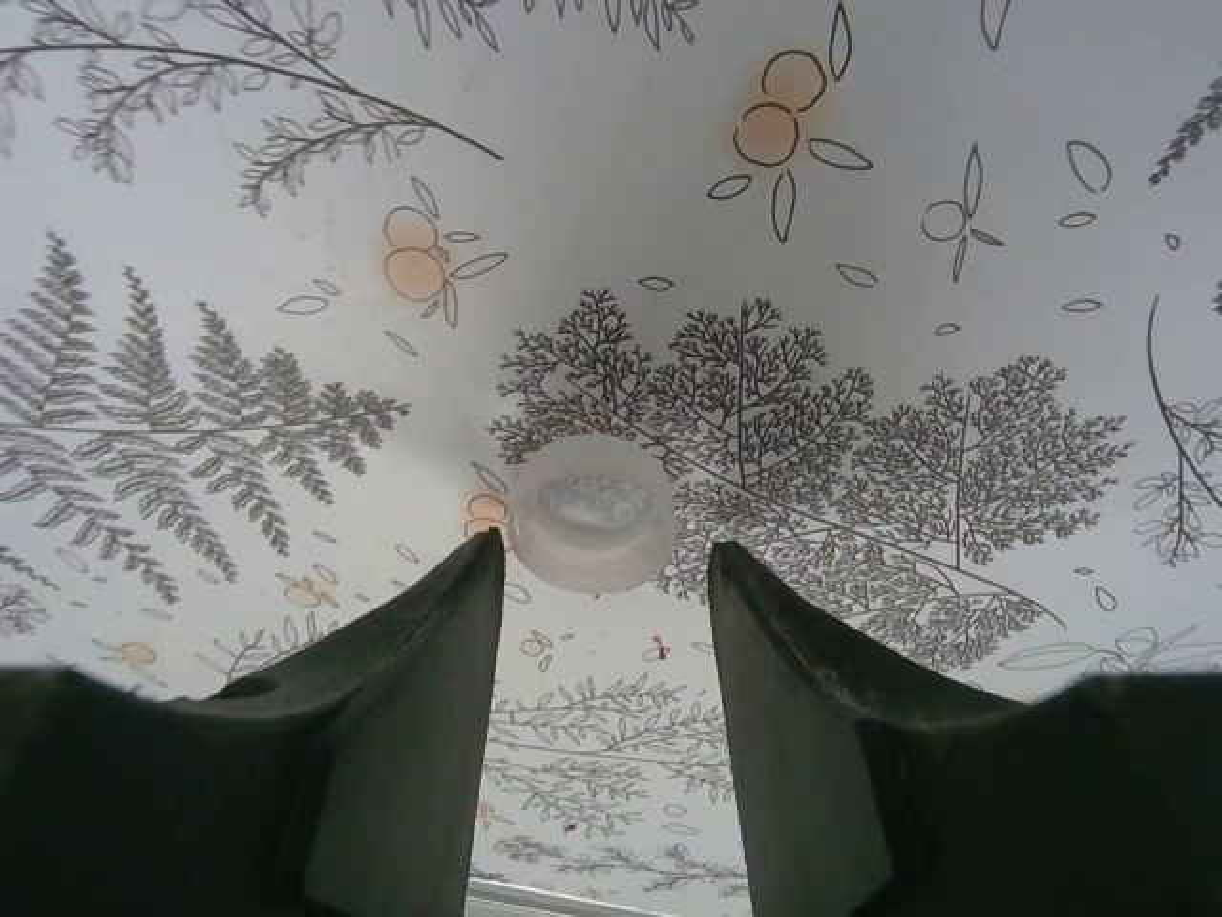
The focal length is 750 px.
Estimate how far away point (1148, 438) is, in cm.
13.9
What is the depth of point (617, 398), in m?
0.14
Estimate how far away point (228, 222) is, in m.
0.12
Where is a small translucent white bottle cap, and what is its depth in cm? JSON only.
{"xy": [592, 501], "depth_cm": 15.4}
